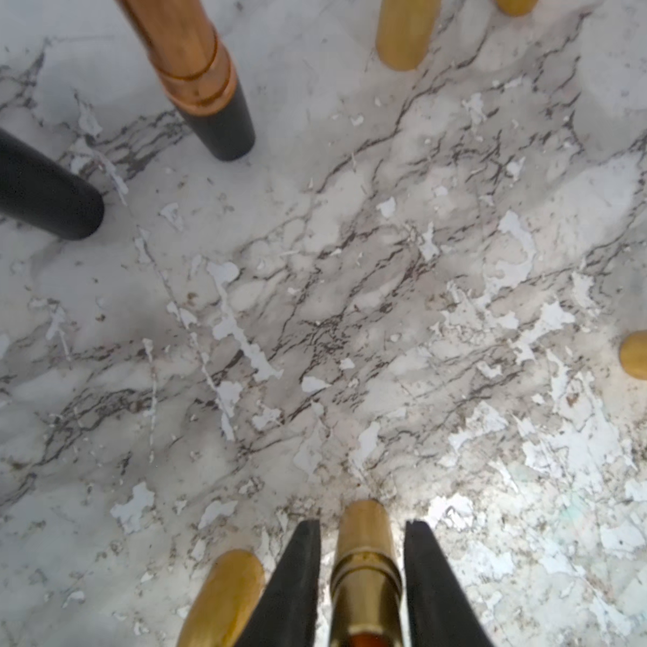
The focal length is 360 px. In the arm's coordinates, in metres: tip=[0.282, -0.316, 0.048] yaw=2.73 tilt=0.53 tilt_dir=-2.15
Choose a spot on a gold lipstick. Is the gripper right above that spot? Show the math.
Gold lipstick: at (365, 564)
Spot straight below the gripper: (358, 535)
Error right in the picture: about 0.001 m
Error up in the picture: about -0.004 m
Picture right, in the arm's axes = (cos(yaw), sin(yaw)) = (cos(2.73), sin(2.73)) = (-0.916, 0.400)
Picture up, in the arm's axes = (-sin(yaw), cos(yaw)) = (-0.400, -0.916)
Move = error right * picture right + error up * picture up = 0.001 * (-0.916, 0.400) + (-0.004) * (-0.400, -0.916) = (0.001, 0.004) m
New position = tip + move = (0.282, -0.316) + (0.001, 0.004) = (0.283, -0.312) m
Length of the move = sqrt(0.001^2 + 0.004^2) = 0.004 m
Lined up (within 0.02 m)? 0.004 < 0.02, so yes
